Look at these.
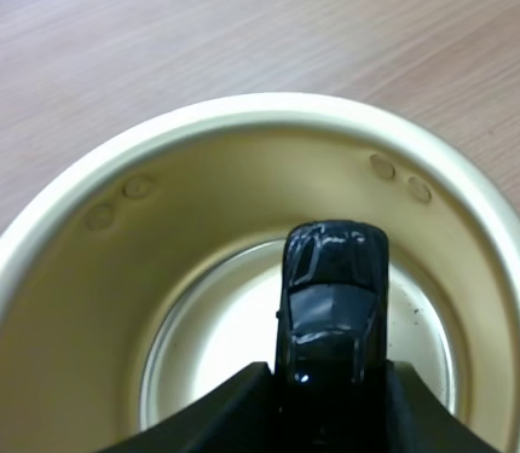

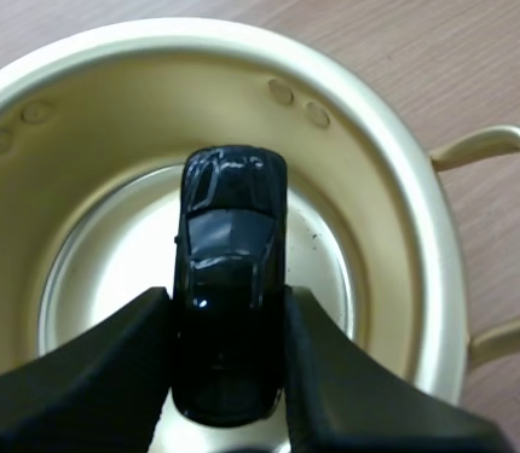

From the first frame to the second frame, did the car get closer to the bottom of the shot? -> No
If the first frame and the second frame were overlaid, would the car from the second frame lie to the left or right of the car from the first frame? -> Left
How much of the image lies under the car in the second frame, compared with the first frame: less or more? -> More
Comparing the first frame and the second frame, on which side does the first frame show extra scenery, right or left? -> Left
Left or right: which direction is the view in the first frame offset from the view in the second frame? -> Left
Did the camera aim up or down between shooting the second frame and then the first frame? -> Up
